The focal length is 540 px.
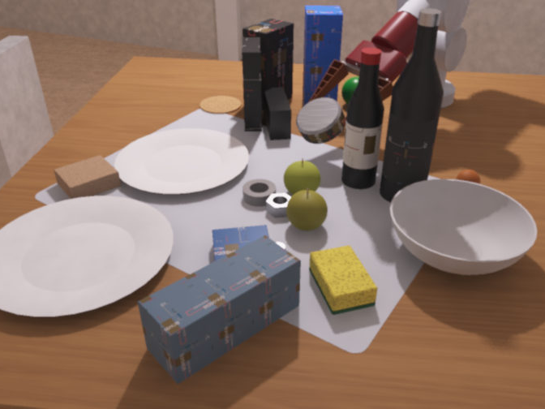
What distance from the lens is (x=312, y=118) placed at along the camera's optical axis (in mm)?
950

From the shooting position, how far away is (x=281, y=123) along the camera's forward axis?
1052 mm

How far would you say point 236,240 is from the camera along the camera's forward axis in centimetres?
75.9

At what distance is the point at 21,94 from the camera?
7.590 feet

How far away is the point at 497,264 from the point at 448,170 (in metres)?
0.335

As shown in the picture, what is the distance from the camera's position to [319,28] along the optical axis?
3.522 feet

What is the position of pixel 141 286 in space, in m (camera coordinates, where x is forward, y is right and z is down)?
(0.699, -0.169, 0.105)

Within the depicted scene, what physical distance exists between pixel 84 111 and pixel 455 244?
830 mm

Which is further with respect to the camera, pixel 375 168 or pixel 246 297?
pixel 375 168

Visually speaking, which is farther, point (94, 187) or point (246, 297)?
point (94, 187)

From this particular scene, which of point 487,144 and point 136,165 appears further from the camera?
point 487,144

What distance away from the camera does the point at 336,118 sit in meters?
0.929

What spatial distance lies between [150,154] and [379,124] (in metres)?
0.430

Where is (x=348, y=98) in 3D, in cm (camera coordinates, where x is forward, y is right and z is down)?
(117.3, 16.6, -23.2)

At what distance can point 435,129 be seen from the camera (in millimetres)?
814

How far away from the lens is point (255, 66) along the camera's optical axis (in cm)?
102.5

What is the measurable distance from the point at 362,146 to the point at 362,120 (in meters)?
0.046
